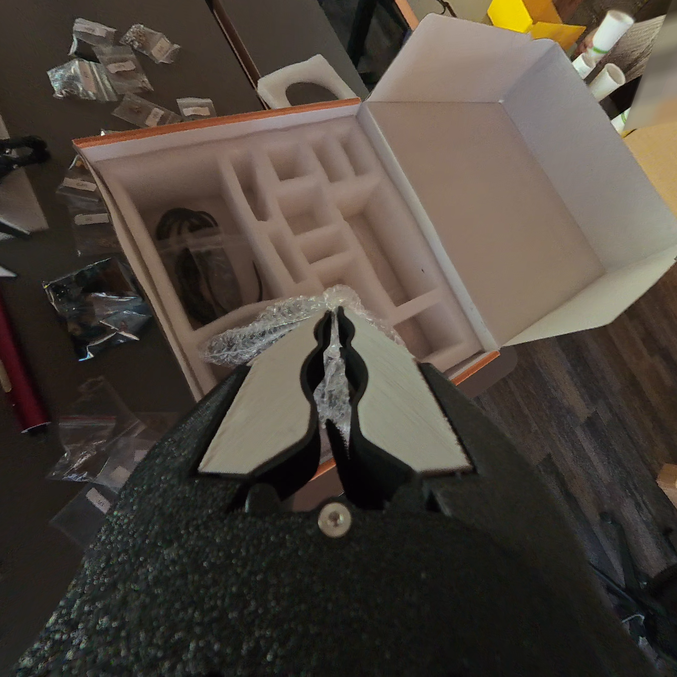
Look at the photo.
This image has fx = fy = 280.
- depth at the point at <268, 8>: 42.6 centimetres.
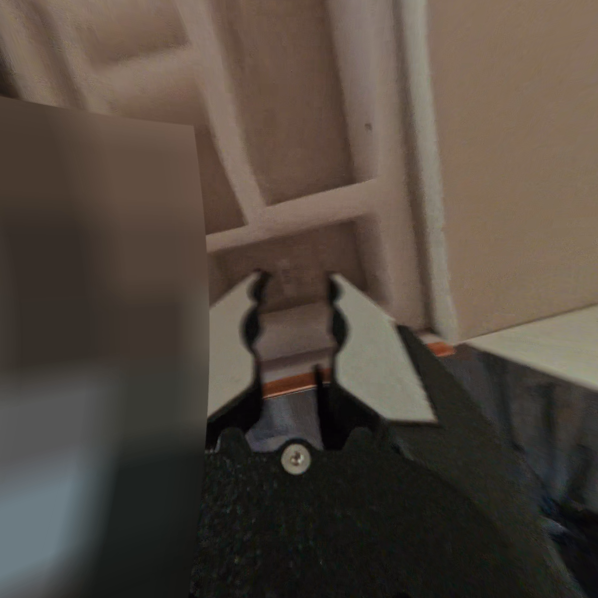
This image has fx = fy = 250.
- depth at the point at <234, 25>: 15.5 centimetres.
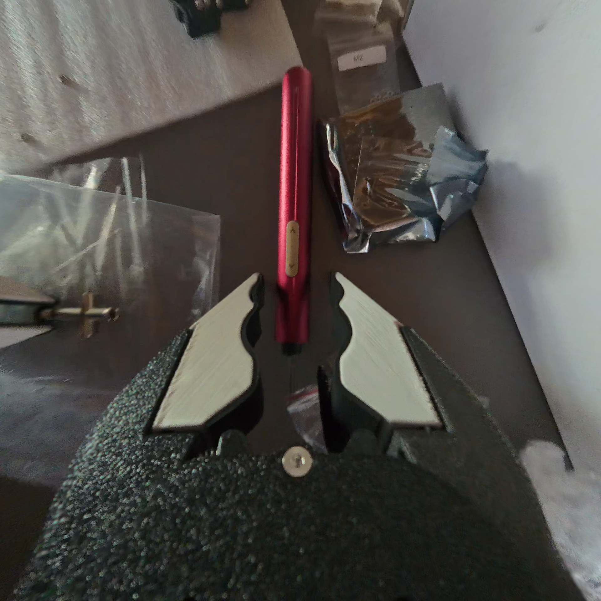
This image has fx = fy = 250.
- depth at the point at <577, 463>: 13.9 centimetres.
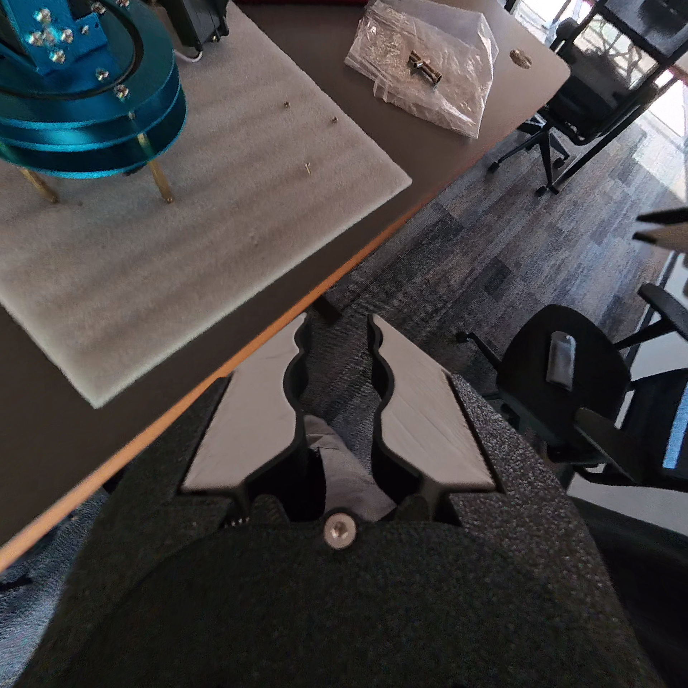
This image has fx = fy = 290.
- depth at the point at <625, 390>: 110.3 centimetres.
